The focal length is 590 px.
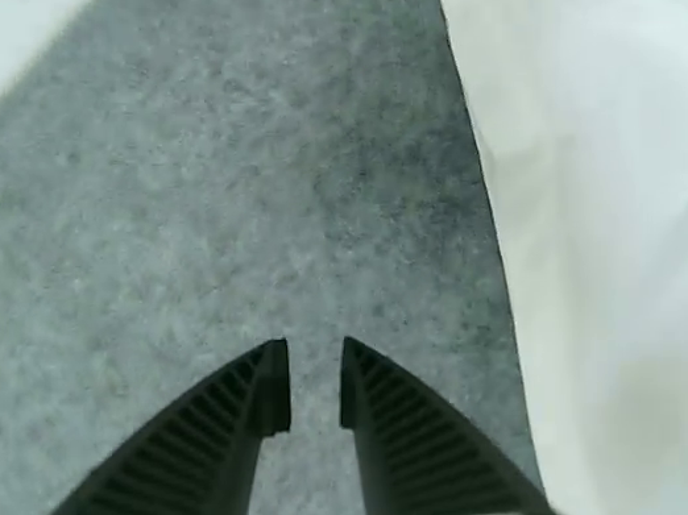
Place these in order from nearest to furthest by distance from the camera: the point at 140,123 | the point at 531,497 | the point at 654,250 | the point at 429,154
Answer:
the point at 531,497
the point at 654,250
the point at 429,154
the point at 140,123

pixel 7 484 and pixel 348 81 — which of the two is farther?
pixel 7 484

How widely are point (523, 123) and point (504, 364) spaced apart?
8.3 centimetres

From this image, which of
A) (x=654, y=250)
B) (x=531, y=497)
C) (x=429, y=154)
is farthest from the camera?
(x=429, y=154)

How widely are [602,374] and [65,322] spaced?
21.6 cm

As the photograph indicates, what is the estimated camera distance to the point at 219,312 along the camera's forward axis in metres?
0.238

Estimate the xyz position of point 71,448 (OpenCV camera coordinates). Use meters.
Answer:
(-0.118, 0.083, 0.255)

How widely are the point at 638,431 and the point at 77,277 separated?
0.226 metres

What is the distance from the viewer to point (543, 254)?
0.204m

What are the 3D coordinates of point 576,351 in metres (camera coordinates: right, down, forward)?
(0.077, 0.031, 0.200)

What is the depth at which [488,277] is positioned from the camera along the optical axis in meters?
0.209

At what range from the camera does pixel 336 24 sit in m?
0.230

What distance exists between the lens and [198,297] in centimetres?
24.1

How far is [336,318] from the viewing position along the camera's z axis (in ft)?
0.735

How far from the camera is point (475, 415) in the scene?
0.208 m

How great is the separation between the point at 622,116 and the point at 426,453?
15.1 cm

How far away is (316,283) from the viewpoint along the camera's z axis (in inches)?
8.93

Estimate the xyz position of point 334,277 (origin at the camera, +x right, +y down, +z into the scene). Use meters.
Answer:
(-0.004, 0.008, 0.225)

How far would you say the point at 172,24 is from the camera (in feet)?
0.826

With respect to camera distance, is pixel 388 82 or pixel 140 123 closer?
pixel 388 82

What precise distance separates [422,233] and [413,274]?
0.015 metres

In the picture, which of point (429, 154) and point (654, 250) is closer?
point (654, 250)

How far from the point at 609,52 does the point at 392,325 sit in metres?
0.118
